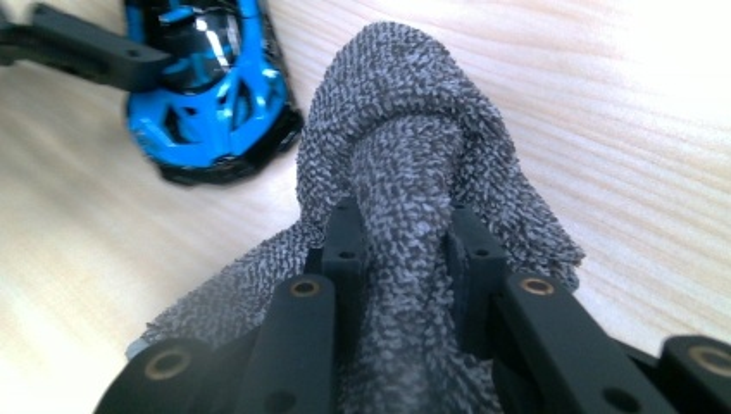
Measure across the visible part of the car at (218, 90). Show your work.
Real size ≈ 6.4 cm
Edges: (131, 92), (290, 90)
Size in pixels = √((290 - 131)² + (92 - 90)²) = 159 px
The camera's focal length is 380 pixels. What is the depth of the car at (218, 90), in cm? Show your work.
Distance = focal length · real size / size in pixels = 380 · 6.4 / 159 = 15.3 cm
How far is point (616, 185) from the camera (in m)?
0.137
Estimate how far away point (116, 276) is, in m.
0.151
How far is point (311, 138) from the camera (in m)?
0.112
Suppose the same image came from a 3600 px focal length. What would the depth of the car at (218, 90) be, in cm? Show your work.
Distance = focal length · real size / size in pixels = 3600 · 6.4 / 159 = 144.9 cm
